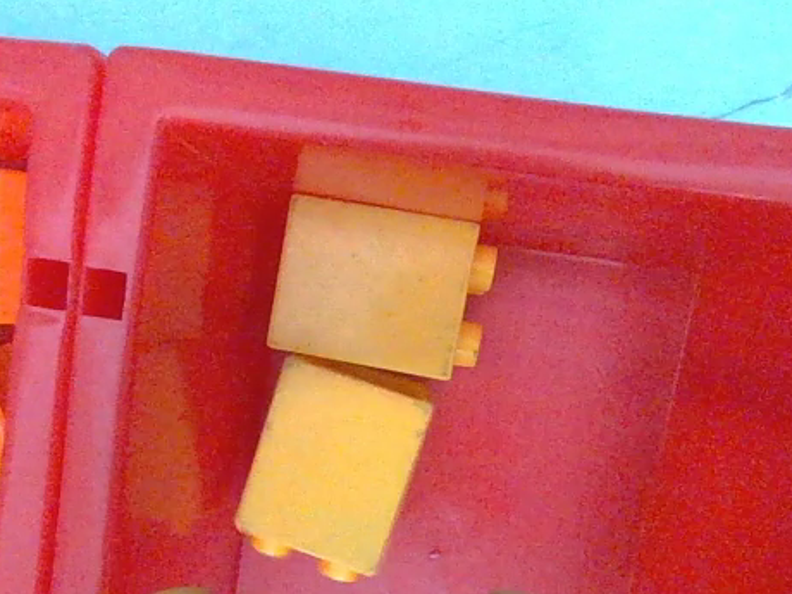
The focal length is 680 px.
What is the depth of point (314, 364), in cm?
13.8
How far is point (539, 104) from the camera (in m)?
0.09
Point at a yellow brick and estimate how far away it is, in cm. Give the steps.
Position in the image: (340, 441)
Edges: (306, 552), (363, 370)
Size in pixels = sqrt((363 - 306)^2 + (552 - 370)^2) = 191 px
Physical size: about 3.9 cm
Depth = focal length * physical size / size in pixels = 680 * 3.9 / 191 = 13.9 cm
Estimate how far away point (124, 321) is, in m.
0.10
